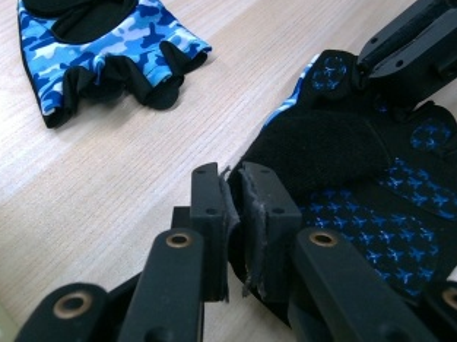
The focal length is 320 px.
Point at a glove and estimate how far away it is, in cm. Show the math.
Pixel: (105, 43)
Edge pixels: (23, 61), (192, 34)
Apparent size = sqrt((192 - 23)**2 + (61 - 34)**2) = 171 px
Actual size ~ 9.1 cm
Distance = focal length * actual size / apparent size = 320 * 9.1 / 171 = 17.0 cm
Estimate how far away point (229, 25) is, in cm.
18.9
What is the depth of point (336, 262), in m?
0.06
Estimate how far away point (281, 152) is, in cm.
10.8
